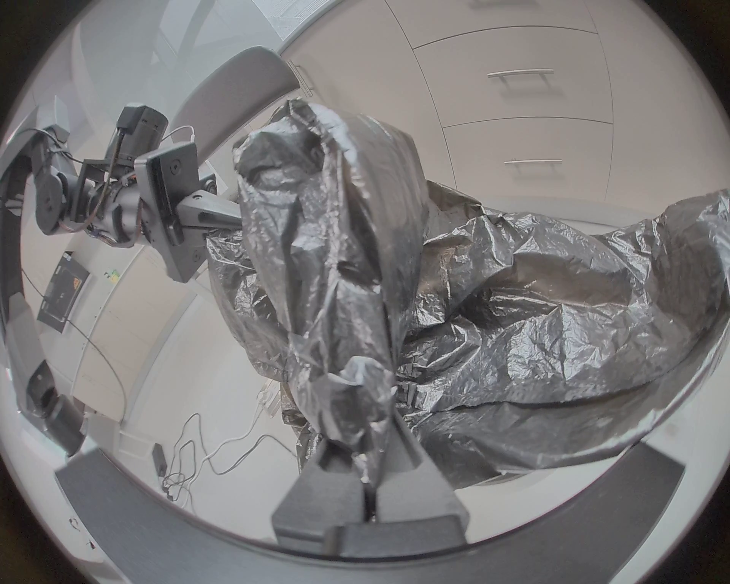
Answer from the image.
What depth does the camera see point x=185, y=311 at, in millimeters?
1698 mm
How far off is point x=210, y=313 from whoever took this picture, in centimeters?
125.3 cm
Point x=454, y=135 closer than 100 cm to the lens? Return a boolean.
true
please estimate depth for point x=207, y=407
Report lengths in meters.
0.635 m
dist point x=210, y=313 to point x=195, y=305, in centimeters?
65.6 cm
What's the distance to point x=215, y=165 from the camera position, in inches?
18.0 in
